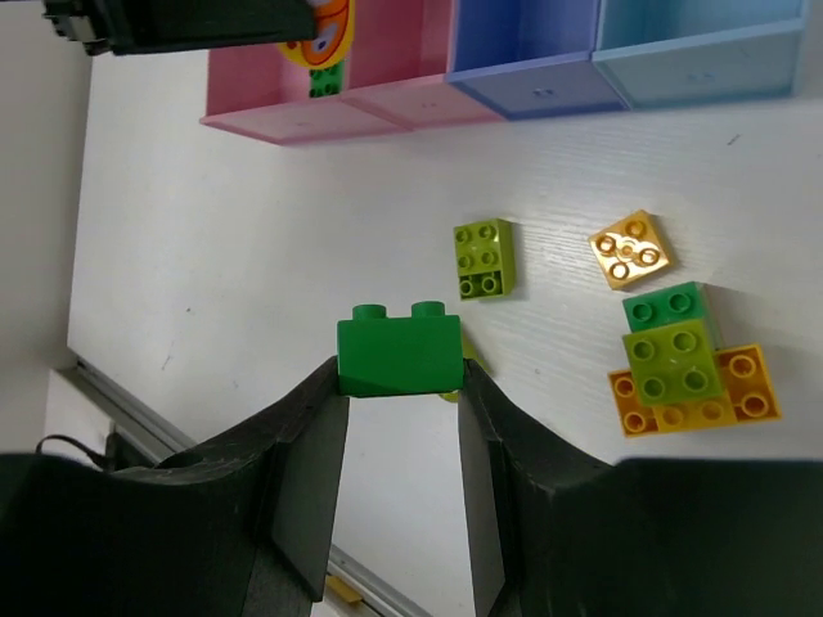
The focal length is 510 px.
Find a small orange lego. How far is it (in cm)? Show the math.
Position in the image: (630, 247)
Edges: (600, 265), (661, 235)
Apparent size = sqrt((661 - 600)**2 + (265 - 235)**2) = 68 px
Real size ~ 3.3 cm
Depth = focal length * real size / apparent size = 510 * 3.3 / 68 = 24.8 cm
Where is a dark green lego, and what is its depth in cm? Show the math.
Position in the image: (399, 354)
Edges: (338, 352), (462, 346)
Apparent size = sqrt((462 - 338)**2 + (352 - 346)**2) = 124 px
Real size ~ 3.3 cm
Depth = focal length * real size / apparent size = 510 * 3.3 / 124 = 13.6 cm
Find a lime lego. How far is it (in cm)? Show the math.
Position in the image: (485, 257)
Edges: (483, 221), (489, 298)
Apparent size = sqrt((489 - 483)**2 + (298 - 221)**2) = 77 px
Real size ~ 4.7 cm
Depth = focal length * real size / apparent size = 510 * 4.7 / 77 = 31.1 cm
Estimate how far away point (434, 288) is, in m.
0.351
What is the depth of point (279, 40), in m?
0.225
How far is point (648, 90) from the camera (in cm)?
24.6
